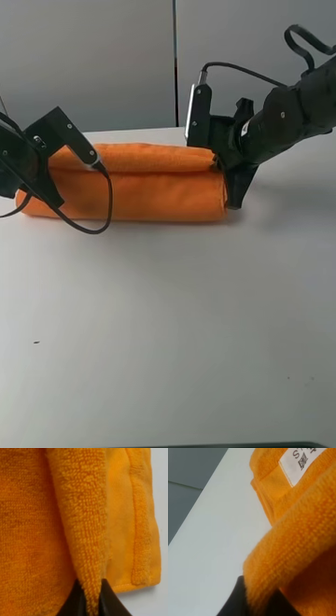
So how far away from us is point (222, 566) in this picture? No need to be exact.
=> around 23 cm
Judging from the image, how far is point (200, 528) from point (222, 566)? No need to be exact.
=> around 7 cm
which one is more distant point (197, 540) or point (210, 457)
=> point (210, 457)
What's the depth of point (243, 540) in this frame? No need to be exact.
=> around 21 cm
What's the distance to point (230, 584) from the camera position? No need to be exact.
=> around 22 cm
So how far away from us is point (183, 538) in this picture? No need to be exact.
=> around 30 cm
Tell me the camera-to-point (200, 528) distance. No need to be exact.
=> around 27 cm
